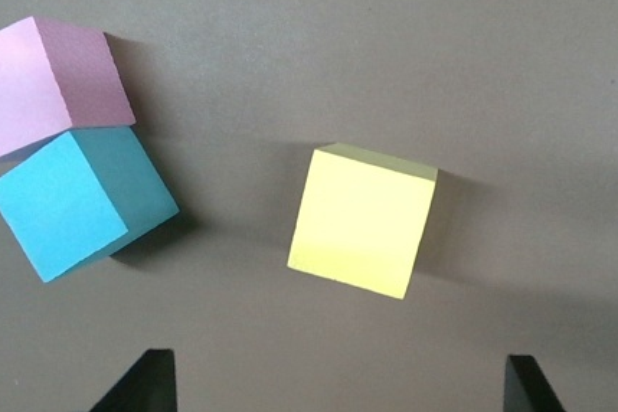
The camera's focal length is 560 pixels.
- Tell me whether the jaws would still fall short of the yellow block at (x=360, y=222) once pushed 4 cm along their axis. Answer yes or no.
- yes
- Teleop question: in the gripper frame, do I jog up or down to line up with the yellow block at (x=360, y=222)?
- up
